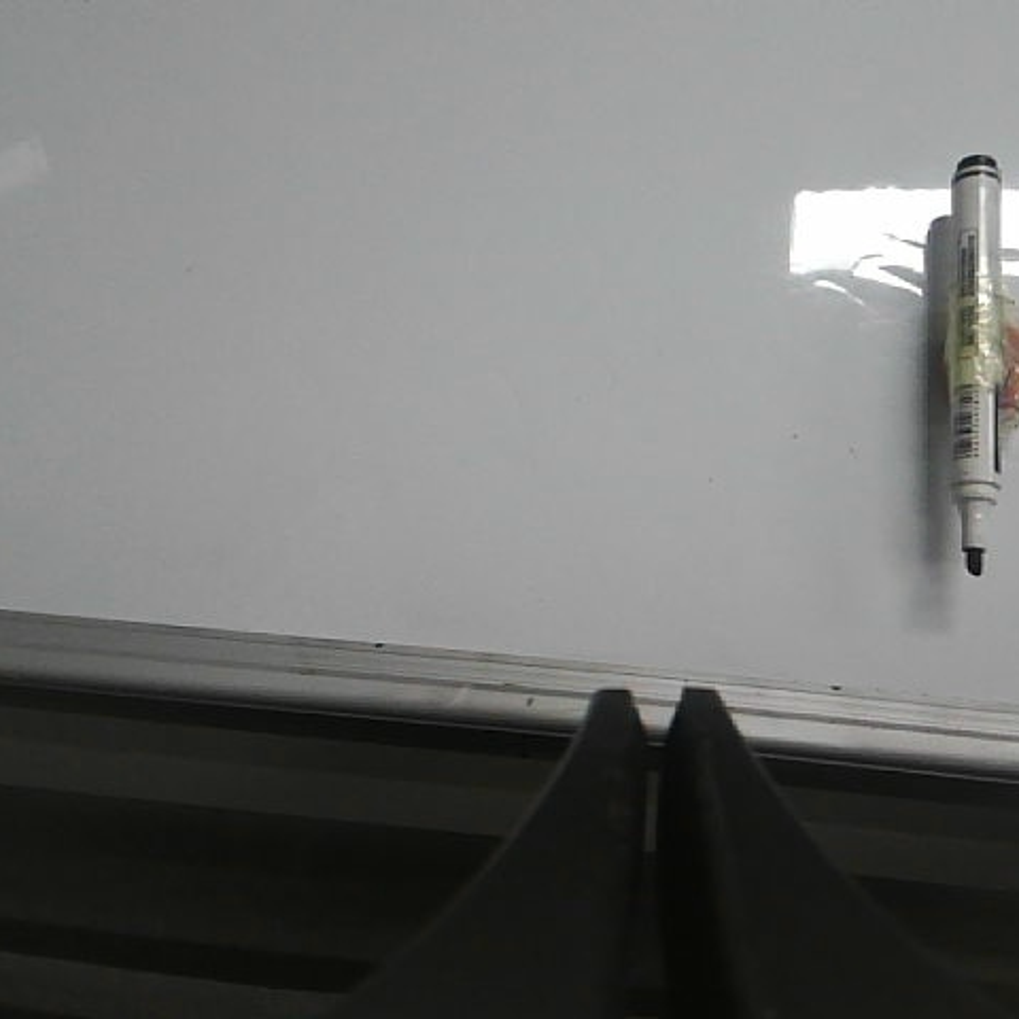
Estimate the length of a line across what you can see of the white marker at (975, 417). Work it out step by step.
Actual size: about 13.5 cm
Endpoints: (975, 156), (975, 574)
Size in the image = 574 - 156 = 418 px
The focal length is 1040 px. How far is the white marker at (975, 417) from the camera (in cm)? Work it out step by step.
Depth = focal length * actual size / size in the image = 1040 * 13.5 / 418 = 33.6 cm
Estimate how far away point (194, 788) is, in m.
0.319
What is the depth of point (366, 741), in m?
0.311
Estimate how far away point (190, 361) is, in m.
0.343
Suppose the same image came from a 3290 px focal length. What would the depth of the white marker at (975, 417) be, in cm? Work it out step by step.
Depth = focal length * actual size / size in the image = 3290 * 13.5 / 418 = 106.3 cm
